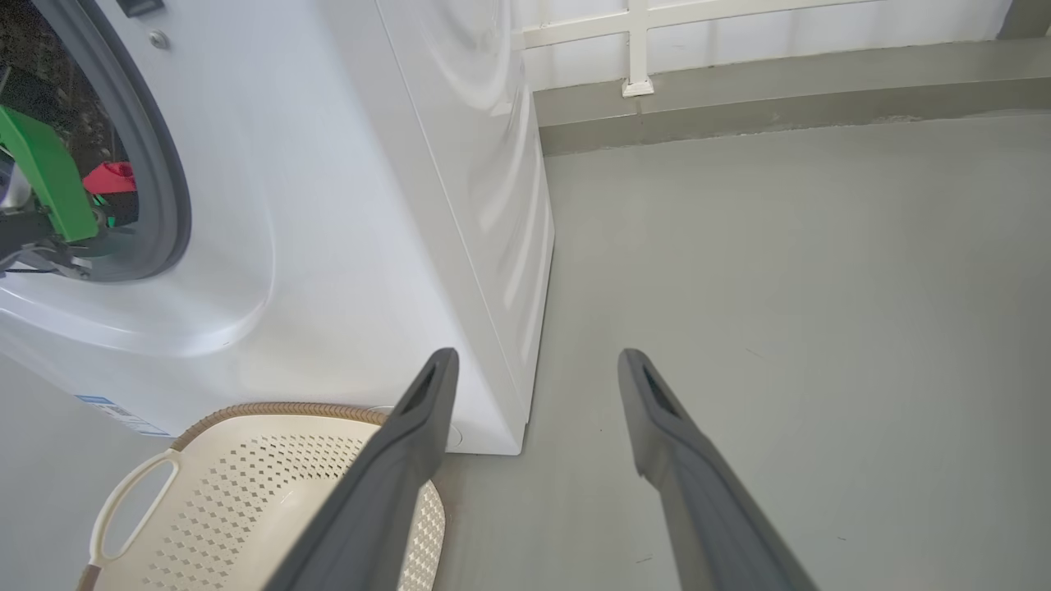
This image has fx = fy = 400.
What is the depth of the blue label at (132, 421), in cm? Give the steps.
Actual size ~ 10.8 cm
Opposite edges: (85, 394), (159, 436)
Size in pixels = sqrt((159 - 85)**2 + (436 - 394)**2) = 85 px
Depth = focal length * actual size / size in pixels = 400 * 10.8 / 85 = 50.8 cm
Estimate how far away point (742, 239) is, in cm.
64.0
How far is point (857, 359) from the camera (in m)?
0.46
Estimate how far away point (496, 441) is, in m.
0.43
